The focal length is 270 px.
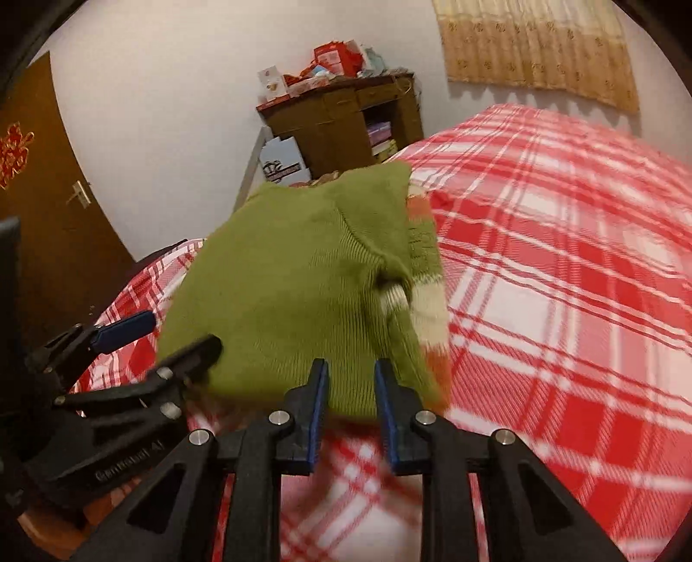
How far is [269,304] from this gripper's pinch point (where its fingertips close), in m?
0.056

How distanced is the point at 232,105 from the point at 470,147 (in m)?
1.528

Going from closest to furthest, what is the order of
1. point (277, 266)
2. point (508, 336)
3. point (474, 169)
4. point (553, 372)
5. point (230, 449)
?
point (230, 449)
point (553, 372)
point (508, 336)
point (277, 266)
point (474, 169)

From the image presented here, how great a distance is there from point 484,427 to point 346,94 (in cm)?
164.2

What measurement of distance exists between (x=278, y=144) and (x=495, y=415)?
1778 mm

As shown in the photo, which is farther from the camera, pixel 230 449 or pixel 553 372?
pixel 553 372

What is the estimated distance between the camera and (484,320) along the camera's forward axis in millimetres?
128

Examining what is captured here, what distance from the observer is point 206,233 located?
1.383 metres

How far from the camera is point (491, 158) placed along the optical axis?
0.273 metres

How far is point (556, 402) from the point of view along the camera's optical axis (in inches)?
3.42

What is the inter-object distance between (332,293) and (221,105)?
65.40 inches

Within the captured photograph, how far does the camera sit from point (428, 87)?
62.90 inches

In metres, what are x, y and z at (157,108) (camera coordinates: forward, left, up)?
(0.846, 1.007, 0.998)

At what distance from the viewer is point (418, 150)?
363mm

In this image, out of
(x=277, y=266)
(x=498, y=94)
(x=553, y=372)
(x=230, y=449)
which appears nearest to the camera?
(x=230, y=449)

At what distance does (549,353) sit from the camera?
103 mm

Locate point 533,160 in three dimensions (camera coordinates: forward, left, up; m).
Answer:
(0.254, -0.249, 0.183)

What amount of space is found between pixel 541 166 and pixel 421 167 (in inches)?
6.48

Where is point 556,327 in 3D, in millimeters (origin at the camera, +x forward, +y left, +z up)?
(110, -112, -17)

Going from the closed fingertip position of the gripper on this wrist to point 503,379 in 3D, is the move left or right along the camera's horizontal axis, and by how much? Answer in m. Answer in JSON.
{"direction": "right", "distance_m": 0.072}

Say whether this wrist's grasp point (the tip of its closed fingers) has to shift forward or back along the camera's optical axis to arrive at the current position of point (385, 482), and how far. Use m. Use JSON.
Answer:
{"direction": "back", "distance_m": 0.032}

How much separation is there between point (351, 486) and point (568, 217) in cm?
25.2

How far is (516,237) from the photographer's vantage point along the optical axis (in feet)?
0.526

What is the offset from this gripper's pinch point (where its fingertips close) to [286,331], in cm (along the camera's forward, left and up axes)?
(0.1, 3.2, 1.9)

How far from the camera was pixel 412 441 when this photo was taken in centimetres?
6.7

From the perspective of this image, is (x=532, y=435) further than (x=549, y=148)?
No
